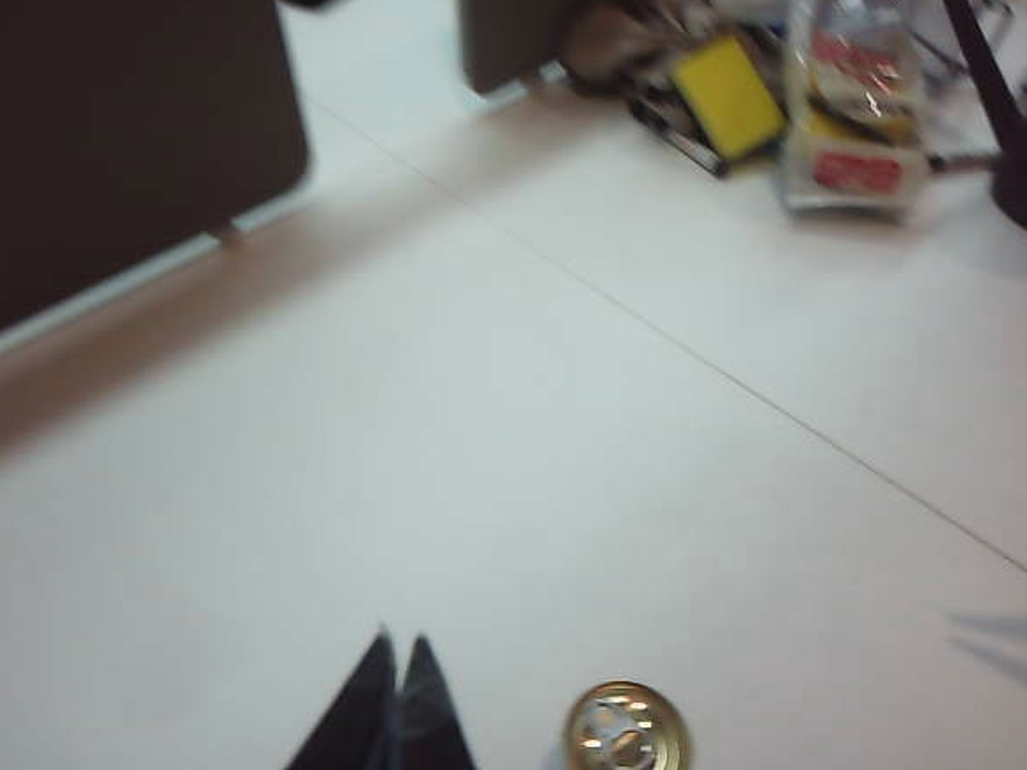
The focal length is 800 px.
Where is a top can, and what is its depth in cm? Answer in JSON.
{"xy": [627, 730], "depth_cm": 34.3}
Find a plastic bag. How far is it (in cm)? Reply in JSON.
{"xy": [854, 87], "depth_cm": 72.4}
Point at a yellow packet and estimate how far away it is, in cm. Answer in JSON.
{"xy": [729, 93], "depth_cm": 79.6}
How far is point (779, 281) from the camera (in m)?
0.69
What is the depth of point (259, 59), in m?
0.66
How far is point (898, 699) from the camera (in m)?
0.45
